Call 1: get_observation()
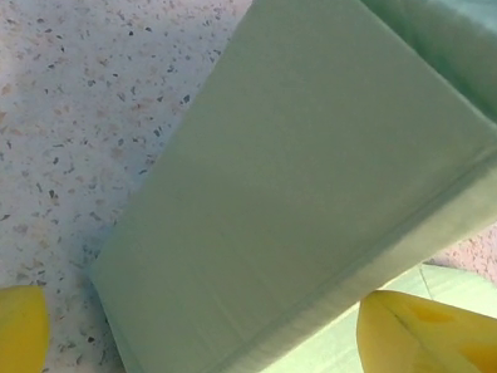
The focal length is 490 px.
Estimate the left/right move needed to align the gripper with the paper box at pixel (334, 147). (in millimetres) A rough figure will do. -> Right by 19 mm
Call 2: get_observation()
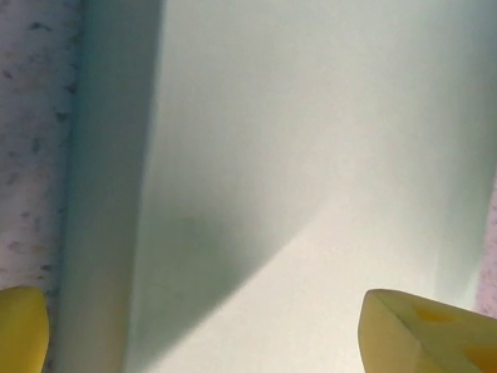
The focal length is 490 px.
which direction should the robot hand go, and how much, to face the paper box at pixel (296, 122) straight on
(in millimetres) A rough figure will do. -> Right by 21 mm / up by 24 mm
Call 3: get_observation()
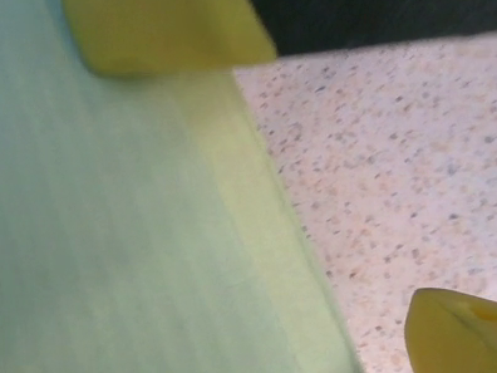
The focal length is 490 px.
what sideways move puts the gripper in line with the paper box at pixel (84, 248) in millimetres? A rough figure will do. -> Left by 16 mm
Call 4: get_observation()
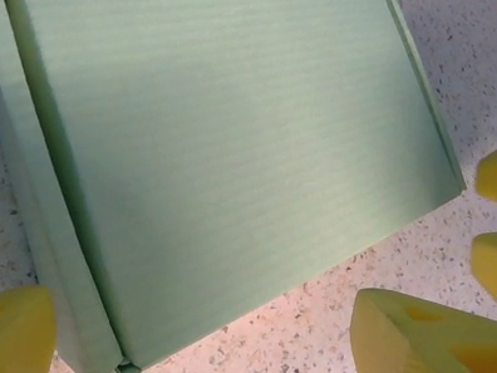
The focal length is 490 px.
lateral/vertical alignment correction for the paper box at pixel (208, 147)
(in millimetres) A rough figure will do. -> Right by 1 mm / up by 10 mm
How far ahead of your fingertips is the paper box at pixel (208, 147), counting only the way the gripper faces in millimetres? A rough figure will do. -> 47 mm
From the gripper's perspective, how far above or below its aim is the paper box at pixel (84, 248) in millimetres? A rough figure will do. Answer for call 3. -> Up by 28 mm
